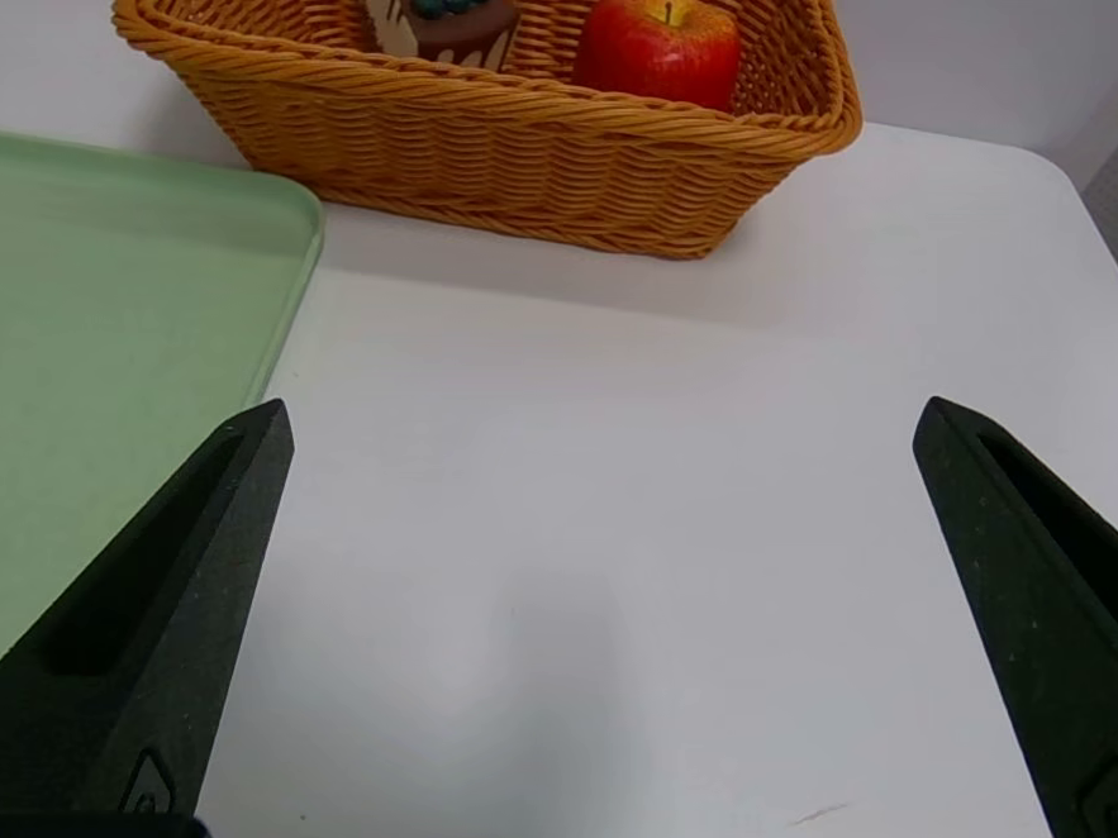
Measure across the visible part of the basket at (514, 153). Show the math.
Physical size: about 26.2 cm
Opposite edges: (223, 129), (859, 129)
Size in pixels = 859 - 223 = 636 px
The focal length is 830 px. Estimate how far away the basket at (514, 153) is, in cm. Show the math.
Depth = focal length * physical size / size in pixels = 830 * 26.2 / 636 = 34.2 cm
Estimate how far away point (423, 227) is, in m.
0.39
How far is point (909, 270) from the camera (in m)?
0.42
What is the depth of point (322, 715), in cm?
23.6
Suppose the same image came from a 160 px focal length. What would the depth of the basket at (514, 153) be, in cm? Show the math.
Depth = focal length * physical size / size in pixels = 160 * 26.2 / 636 = 6.6 cm
